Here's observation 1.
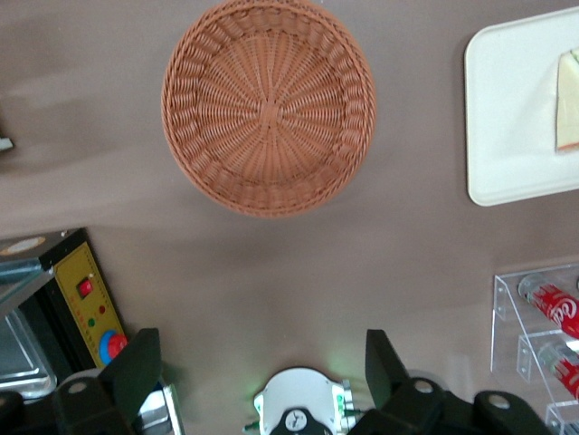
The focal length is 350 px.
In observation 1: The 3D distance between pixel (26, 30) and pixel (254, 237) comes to 43.7 centimeters.
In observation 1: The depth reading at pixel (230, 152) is 53.9 centimeters.
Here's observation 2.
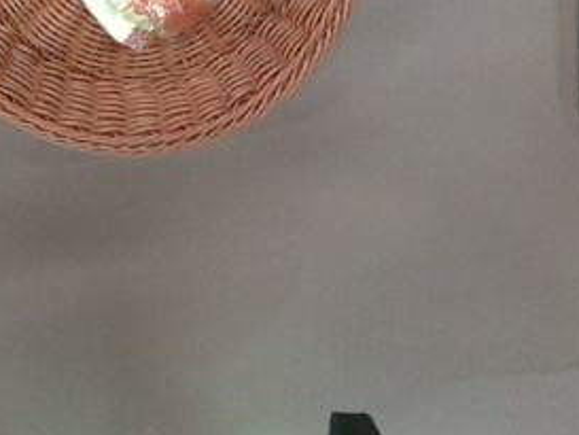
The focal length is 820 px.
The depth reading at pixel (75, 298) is 63.2 centimeters.
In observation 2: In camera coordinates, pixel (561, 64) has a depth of 60.5 centimeters.
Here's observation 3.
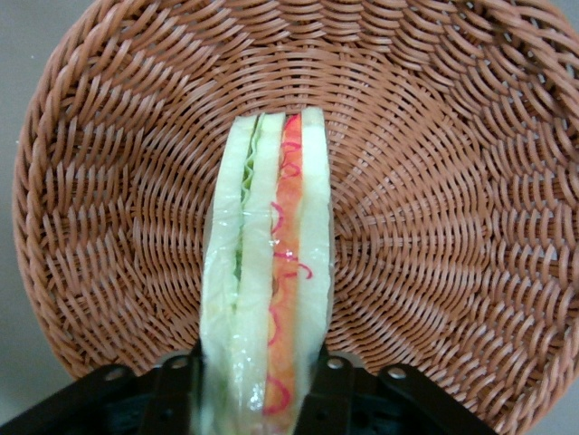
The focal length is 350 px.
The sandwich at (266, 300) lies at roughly 12.3 centimeters from the camera.
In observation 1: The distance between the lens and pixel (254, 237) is 60.4 centimeters.
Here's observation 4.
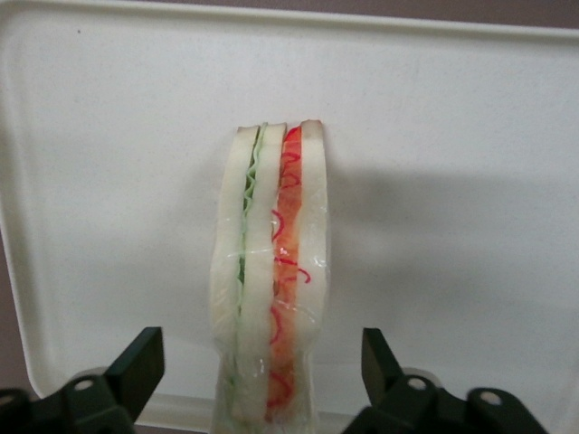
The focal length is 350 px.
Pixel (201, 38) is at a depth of 18.1 centimeters.
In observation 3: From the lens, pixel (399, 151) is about 19.4 centimeters away.
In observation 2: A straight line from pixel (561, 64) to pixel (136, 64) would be 29.6 centimeters long.
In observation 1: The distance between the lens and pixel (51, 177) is 56.2 centimeters.
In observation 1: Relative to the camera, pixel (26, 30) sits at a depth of 48.7 centimeters.
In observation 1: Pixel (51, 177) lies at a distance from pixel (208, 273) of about 29.5 centimeters.
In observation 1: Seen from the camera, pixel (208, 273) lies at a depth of 62.8 centimeters.
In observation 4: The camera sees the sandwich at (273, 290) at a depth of 13.0 centimeters.
